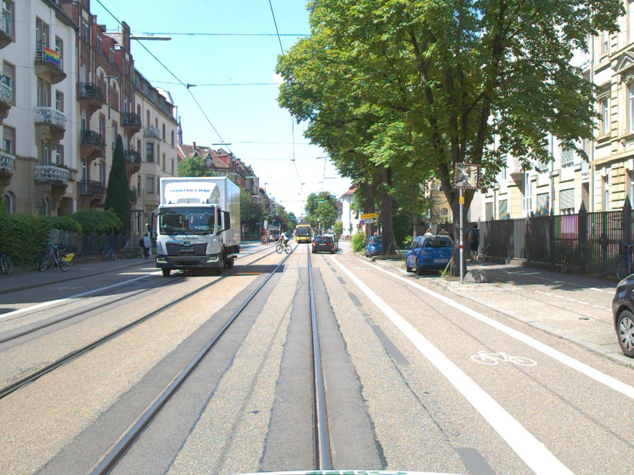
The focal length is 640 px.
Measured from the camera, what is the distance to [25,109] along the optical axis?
127 ft

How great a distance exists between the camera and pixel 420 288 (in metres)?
17.9

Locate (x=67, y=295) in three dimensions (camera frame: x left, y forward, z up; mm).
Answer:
(6338, 16283, -1416)

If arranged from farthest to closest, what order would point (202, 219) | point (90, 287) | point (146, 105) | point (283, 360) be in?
1. point (146, 105)
2. point (202, 219)
3. point (90, 287)
4. point (283, 360)

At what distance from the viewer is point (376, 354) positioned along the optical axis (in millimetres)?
7997

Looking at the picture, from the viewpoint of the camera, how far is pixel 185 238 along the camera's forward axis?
2335cm

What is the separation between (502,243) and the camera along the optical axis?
98.5ft

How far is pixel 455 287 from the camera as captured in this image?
59.4ft

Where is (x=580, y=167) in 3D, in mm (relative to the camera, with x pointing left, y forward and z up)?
(-14396, 34801, 3642)

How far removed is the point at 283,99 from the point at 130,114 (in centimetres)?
2830

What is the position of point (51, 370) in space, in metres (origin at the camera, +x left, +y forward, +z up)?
(2.94, 7.14, -1.41)

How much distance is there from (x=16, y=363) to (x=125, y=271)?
19864 millimetres

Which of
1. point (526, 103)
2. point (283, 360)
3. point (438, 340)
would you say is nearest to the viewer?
point (283, 360)

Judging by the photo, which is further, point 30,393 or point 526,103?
point 526,103

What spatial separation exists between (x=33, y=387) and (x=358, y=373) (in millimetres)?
3291

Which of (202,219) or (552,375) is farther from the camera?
(202,219)

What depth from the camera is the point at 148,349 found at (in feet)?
27.4

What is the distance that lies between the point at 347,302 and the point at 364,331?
4179mm

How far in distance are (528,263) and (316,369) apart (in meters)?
20.8

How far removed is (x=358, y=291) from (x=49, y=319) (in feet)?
25.5

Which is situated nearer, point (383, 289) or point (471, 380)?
point (471, 380)

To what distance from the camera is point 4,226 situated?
905 inches

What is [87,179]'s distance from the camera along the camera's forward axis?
5013 cm
